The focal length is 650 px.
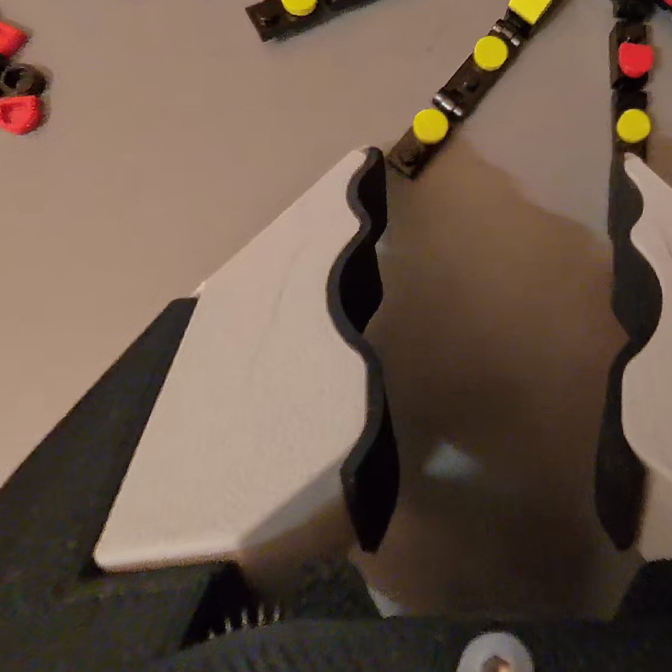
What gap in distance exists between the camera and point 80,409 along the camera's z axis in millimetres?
90

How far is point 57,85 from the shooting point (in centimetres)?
16.1

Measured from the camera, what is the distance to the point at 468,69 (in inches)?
5.78

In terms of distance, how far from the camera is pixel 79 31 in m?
0.162

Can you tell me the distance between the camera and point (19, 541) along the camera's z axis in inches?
3.03

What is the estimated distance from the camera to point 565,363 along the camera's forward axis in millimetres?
145

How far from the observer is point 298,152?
6.11 inches

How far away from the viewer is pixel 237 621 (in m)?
0.072

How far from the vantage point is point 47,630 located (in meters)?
0.070
